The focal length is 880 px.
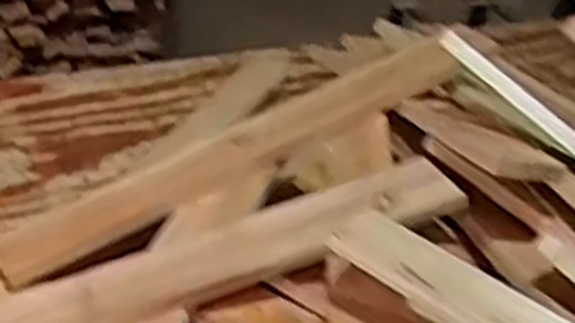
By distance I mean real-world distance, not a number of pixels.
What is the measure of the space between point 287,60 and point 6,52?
3.470 feet

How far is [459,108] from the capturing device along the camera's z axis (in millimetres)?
862

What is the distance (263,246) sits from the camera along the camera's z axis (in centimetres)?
70.1

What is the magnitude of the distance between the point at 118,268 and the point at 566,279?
33.5 centimetres

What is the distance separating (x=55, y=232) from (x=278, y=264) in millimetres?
202

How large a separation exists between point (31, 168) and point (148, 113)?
0.635 feet

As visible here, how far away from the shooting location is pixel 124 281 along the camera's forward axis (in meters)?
0.682

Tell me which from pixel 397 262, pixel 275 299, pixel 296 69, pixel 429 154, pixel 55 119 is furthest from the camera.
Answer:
pixel 296 69

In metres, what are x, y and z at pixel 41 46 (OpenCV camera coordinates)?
(-0.619, -0.290, 2.181)

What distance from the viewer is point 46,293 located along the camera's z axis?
0.685m

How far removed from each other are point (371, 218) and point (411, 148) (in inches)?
6.90

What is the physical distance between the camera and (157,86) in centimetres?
117.7

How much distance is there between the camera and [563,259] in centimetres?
62.8

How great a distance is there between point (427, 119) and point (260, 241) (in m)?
0.210

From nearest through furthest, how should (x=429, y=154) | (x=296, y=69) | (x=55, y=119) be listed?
(x=429, y=154) → (x=55, y=119) → (x=296, y=69)

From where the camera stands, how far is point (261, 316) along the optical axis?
0.696m

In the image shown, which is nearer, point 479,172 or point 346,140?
point 479,172

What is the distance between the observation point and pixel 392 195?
2.420ft

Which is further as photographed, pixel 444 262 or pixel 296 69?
pixel 296 69

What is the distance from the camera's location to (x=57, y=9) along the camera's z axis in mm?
2161

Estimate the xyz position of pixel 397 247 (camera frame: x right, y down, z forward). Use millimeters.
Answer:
(77, 61, 625)

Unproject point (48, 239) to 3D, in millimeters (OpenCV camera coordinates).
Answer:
(-205, 67, 743)

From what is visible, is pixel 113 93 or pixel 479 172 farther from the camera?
pixel 113 93
